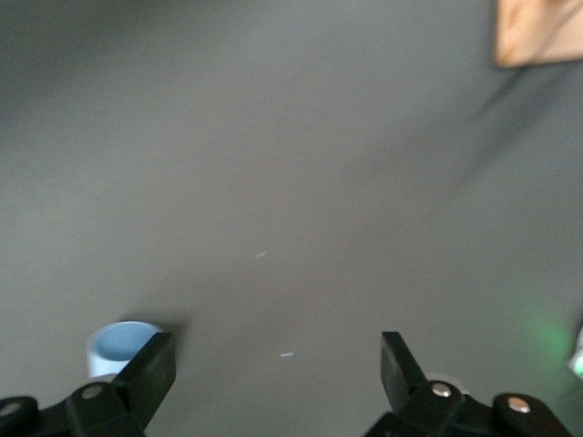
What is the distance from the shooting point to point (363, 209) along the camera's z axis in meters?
0.476

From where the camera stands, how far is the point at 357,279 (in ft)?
1.642

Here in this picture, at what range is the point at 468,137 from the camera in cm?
47.3

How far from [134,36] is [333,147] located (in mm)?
262

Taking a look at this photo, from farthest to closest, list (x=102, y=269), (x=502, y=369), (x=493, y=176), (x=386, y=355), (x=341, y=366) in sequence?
1. (x=502, y=369)
2. (x=341, y=366)
3. (x=493, y=176)
4. (x=102, y=269)
5. (x=386, y=355)

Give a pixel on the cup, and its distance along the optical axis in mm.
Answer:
[121, 346], 454 mm

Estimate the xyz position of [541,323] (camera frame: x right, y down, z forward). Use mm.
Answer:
(403, 169, 569)

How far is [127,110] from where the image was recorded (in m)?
0.405

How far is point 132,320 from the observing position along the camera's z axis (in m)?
0.468

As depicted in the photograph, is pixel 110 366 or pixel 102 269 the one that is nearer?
pixel 110 366

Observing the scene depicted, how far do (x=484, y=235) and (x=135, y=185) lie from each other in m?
0.484

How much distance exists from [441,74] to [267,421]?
0.555 metres

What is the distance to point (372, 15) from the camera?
16.47 inches

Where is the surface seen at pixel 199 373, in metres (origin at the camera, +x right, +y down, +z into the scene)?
(-0.135, 0.220, 0.502)

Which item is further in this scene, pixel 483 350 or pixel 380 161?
pixel 483 350

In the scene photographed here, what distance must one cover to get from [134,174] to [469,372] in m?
0.588

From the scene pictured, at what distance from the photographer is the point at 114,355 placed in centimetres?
44.9

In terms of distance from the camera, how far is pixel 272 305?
1.612ft
